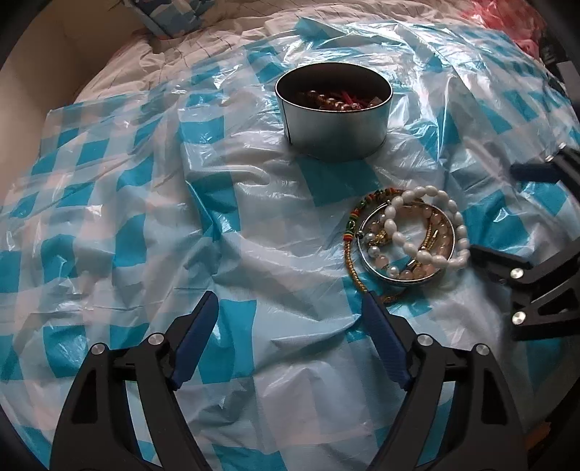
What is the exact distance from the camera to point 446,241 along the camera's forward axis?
0.12m

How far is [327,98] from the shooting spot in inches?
6.62

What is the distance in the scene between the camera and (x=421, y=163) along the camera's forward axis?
0.491ft

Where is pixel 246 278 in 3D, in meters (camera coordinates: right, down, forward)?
(-0.027, 0.027, 0.141)

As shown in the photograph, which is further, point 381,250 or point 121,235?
point 121,235

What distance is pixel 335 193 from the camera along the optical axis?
155mm

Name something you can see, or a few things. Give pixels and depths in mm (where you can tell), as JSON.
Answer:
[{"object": "blue-and-white patterned cushion", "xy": [170, 14]}, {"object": "crinkled plastic sheet", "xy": [152, 202], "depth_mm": 184}, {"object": "pale quilted bedspread", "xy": [203, 47]}]

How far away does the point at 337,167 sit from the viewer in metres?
0.17

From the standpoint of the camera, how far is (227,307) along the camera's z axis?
0.446 ft

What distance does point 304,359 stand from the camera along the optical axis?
0.11m

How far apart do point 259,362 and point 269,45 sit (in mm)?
487

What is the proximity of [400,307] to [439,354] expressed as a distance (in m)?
0.05

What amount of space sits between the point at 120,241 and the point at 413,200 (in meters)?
0.26

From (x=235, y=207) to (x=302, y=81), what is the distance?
0.443 feet

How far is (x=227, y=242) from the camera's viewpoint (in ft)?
0.50

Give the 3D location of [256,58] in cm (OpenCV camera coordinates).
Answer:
(-5.6, -31.5, 30.1)

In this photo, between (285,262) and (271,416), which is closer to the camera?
(271,416)

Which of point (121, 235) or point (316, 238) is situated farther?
point (121, 235)
